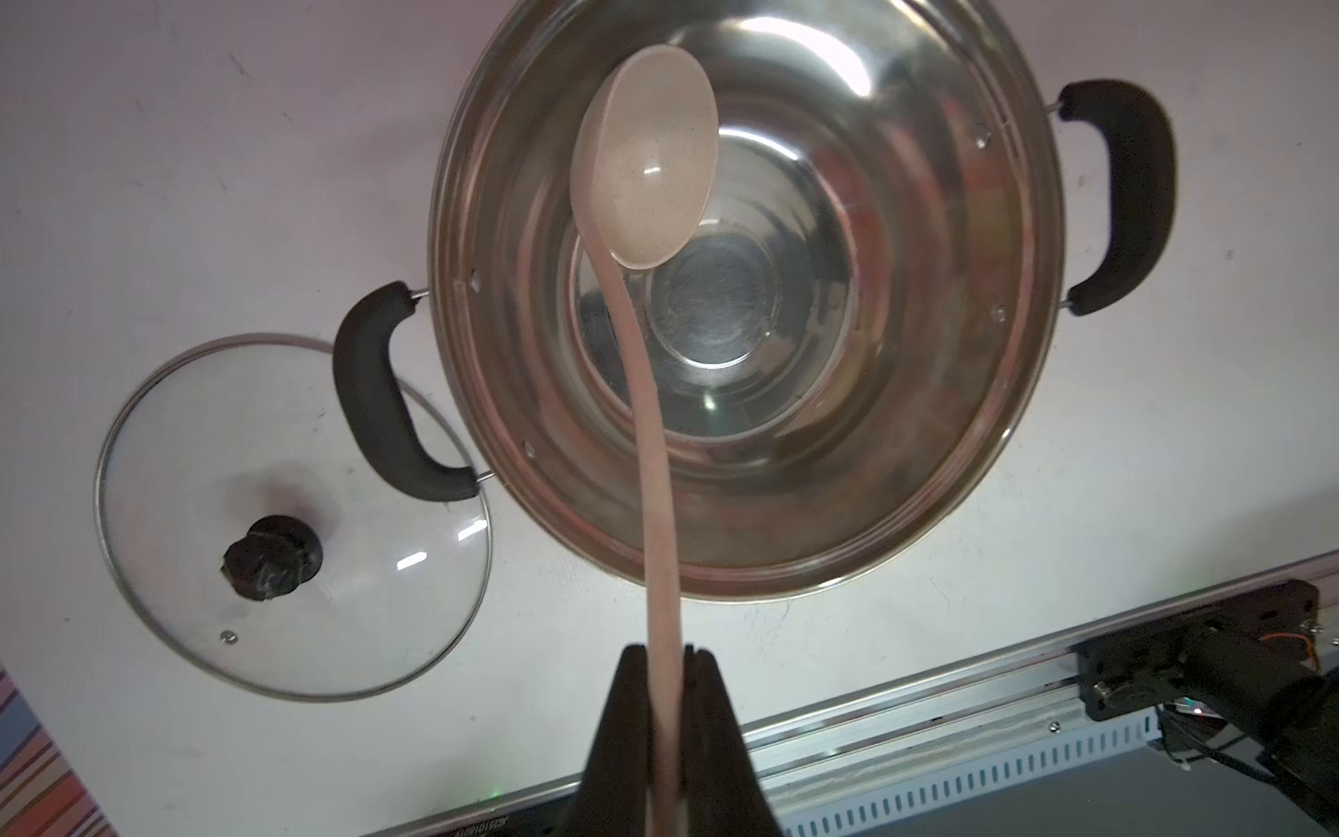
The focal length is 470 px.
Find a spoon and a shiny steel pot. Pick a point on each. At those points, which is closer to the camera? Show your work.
Spoon: pixel (648, 144), depth ≈ 21.8 cm
Shiny steel pot: pixel (848, 318), depth ≈ 32.1 cm
Compare the depths: 21.8 < 32.1
Closer: spoon
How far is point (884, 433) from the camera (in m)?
0.28
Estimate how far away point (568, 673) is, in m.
0.36
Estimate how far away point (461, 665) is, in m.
0.35
